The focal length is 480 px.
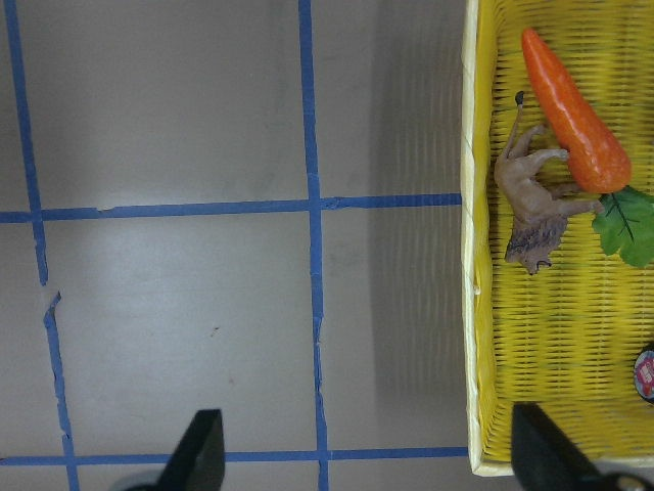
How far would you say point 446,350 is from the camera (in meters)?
0.43

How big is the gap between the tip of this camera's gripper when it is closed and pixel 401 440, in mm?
316

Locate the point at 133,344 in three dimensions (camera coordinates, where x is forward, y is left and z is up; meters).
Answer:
(0.436, 0.180, -0.091)

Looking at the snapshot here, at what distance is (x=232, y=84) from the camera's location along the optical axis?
395mm

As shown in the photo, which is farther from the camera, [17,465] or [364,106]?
[17,465]

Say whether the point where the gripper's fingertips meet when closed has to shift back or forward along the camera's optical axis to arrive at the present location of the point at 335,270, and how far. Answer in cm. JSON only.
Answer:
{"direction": "forward", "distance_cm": 25.9}

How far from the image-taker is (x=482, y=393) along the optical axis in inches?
14.70

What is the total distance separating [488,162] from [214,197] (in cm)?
23.3

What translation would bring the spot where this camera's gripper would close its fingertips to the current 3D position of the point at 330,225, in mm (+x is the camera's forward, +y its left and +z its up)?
(253, 11, 75)

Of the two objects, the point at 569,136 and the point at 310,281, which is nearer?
the point at 569,136

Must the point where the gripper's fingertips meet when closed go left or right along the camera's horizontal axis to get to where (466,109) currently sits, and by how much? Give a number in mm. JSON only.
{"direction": "right", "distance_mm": 83}

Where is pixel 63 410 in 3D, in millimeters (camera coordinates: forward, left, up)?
(450, 252, -157)

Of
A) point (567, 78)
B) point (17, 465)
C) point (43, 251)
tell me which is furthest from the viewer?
point (17, 465)

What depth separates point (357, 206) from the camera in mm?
409

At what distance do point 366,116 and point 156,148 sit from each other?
0.18m

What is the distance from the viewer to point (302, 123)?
0.40 meters

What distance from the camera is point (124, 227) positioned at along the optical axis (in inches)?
16.43

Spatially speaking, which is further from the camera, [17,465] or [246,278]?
[17,465]

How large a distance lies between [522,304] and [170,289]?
1.019ft

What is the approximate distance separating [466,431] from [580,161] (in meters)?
0.26

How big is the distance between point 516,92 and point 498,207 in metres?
0.09

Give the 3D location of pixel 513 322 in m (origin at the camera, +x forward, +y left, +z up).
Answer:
(0.414, -0.160, -0.067)

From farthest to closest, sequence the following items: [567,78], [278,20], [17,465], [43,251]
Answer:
[17,465], [43,251], [278,20], [567,78]

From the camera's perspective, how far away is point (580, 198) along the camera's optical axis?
39.3cm

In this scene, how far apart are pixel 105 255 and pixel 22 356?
13.1 cm

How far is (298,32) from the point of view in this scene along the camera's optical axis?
387mm

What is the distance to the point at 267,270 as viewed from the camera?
16.57 inches
